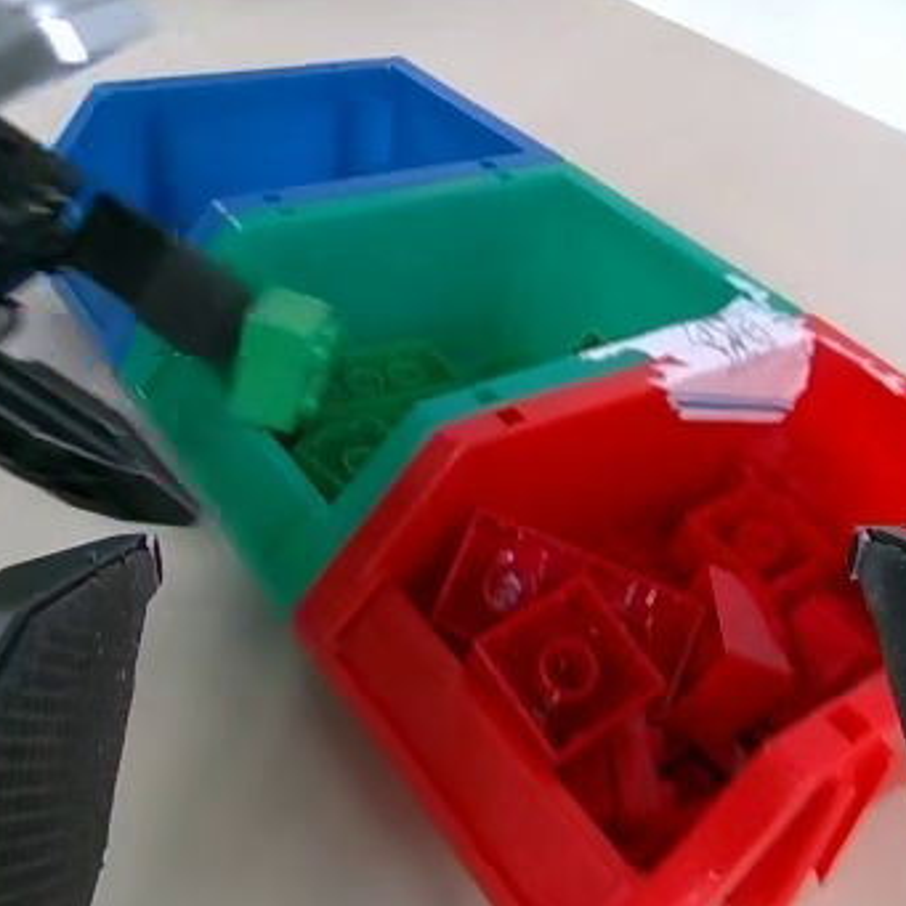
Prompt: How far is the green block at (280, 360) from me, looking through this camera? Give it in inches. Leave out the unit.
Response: 11

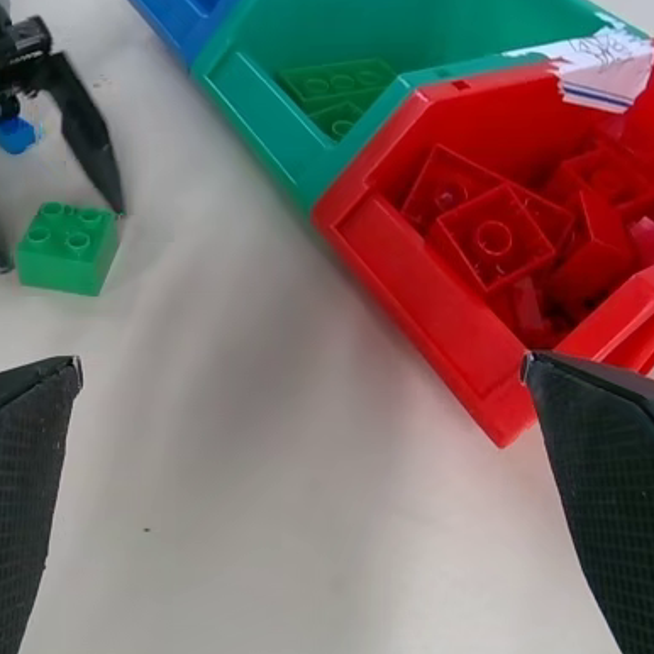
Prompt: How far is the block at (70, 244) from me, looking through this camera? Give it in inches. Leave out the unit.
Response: 10

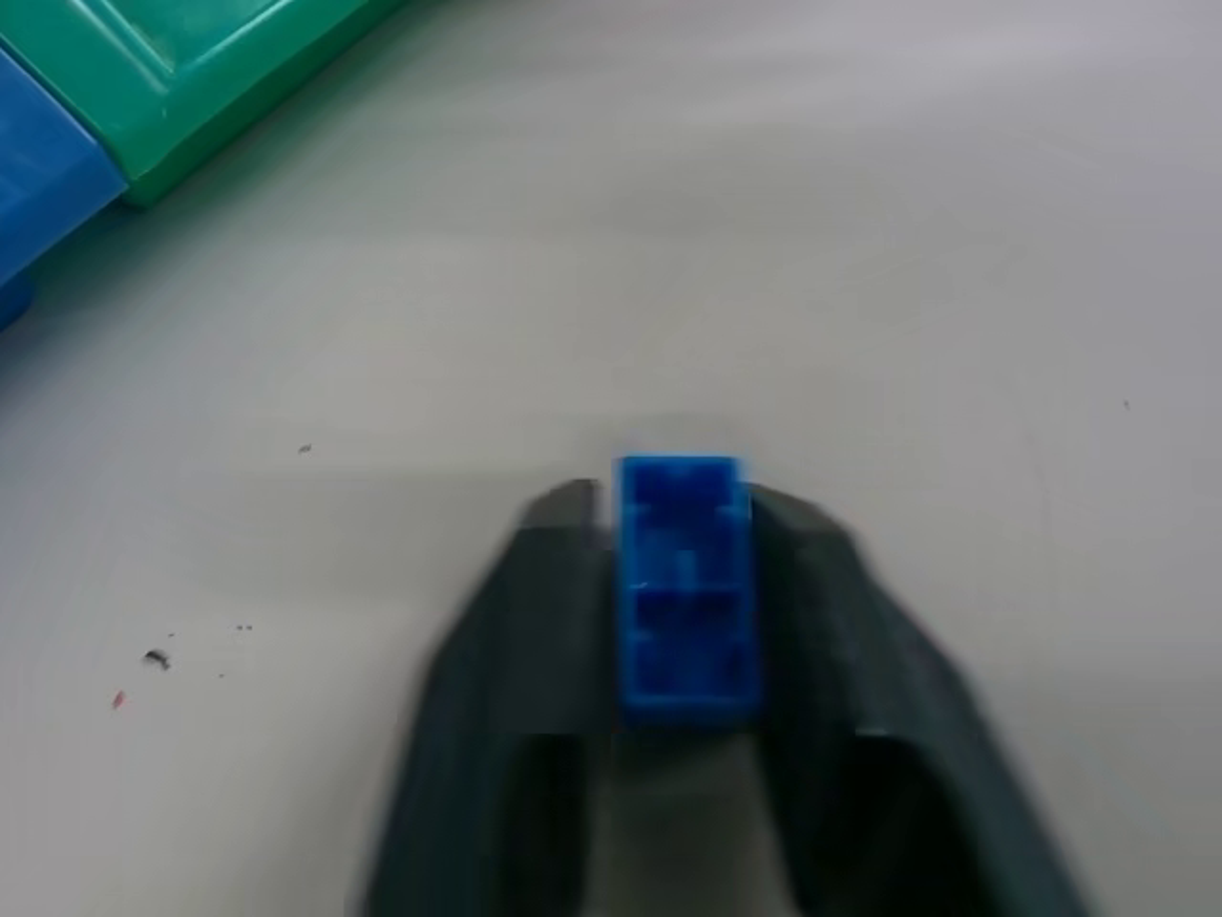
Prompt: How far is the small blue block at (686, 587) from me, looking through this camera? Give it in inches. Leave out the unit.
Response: 3

